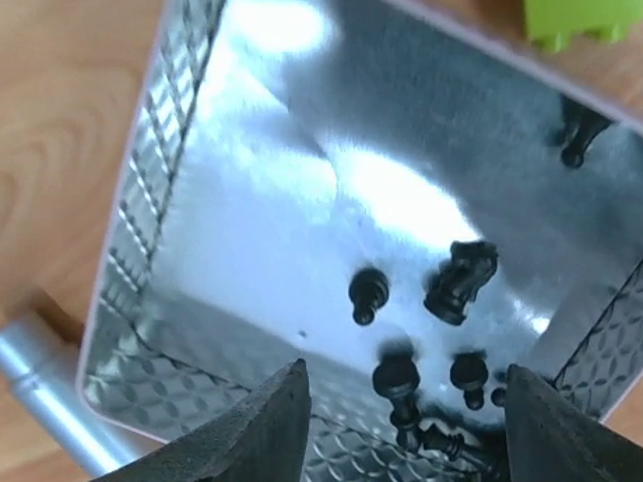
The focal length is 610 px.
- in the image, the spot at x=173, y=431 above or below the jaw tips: Below
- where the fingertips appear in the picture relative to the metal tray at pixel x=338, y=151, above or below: Below
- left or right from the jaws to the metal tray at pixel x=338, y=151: Left
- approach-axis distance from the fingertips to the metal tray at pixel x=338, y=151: 9.5 centimetres
